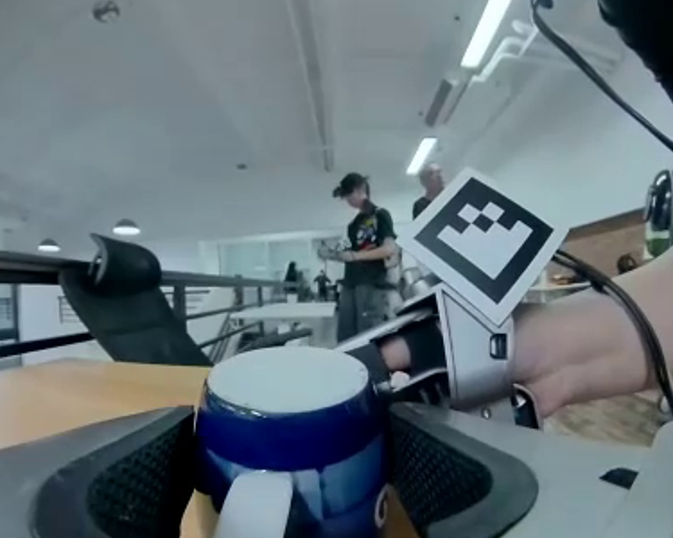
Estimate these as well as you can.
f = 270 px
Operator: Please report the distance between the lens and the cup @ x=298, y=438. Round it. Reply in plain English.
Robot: 3 inches, roughly.
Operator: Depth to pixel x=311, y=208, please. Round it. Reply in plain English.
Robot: 216 inches or so.
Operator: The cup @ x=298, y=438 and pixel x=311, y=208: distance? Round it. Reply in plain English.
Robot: Around 219 inches.
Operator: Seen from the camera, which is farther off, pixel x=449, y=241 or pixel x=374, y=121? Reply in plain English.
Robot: Pixel x=374, y=121 is the farther one.
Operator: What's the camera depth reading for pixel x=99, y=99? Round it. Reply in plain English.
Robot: I'd estimate 85 inches.
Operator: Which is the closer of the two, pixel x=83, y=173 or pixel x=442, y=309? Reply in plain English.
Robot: Pixel x=442, y=309, it seems.
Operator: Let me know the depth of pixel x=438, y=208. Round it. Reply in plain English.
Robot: Close to 6 inches.
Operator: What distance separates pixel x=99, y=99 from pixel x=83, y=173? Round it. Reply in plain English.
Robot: Straight line: 72 inches.
